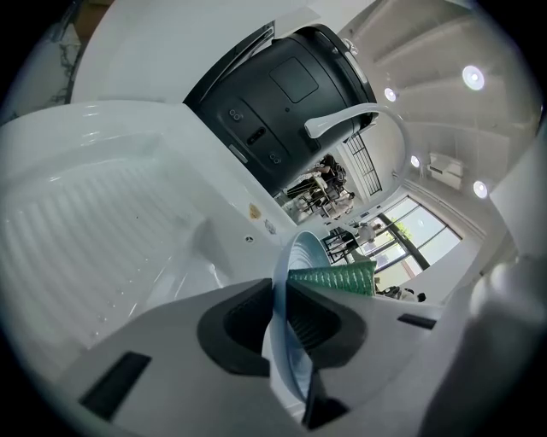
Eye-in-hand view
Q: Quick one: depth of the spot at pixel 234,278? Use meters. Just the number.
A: 0.320
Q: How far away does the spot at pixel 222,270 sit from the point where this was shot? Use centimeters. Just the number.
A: 30.1
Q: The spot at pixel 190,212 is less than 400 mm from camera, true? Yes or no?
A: yes
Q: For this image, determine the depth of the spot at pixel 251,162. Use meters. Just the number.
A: 0.516
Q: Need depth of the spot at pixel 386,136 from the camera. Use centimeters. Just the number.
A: 378.4
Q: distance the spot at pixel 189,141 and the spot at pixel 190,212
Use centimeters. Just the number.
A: 14.2
